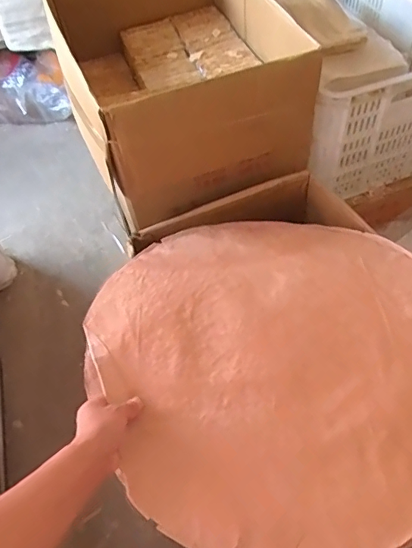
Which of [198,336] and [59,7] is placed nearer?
[198,336]

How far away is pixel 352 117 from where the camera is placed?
0.962 m

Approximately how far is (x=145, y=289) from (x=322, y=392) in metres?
0.300

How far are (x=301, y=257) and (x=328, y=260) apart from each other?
44mm

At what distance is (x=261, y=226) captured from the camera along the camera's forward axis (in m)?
0.873

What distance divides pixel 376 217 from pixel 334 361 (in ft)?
2.280

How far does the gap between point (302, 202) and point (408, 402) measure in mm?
525

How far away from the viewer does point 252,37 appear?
1.088m

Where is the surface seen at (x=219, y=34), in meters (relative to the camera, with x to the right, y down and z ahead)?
(0.033, -0.590, 1.130)

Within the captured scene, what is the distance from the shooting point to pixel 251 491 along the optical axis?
1.822 ft

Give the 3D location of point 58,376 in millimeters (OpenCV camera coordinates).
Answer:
(-430, 297, 1440)

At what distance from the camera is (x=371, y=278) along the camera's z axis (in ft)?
2.396

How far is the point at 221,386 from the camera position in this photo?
63.1 cm

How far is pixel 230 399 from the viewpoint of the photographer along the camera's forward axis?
0.619m

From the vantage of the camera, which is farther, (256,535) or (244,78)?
(244,78)

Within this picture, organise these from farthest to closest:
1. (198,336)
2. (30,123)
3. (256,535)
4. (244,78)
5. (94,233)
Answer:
(30,123), (94,233), (244,78), (198,336), (256,535)

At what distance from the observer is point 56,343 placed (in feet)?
4.914

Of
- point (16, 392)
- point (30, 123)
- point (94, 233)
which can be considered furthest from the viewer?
point (30, 123)

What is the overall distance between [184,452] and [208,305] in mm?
210

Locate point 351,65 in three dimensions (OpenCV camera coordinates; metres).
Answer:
(0.356, -0.511, 1.115)

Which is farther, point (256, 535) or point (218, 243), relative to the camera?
point (218, 243)

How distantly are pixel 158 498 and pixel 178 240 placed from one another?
424 mm

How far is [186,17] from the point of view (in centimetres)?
117.6
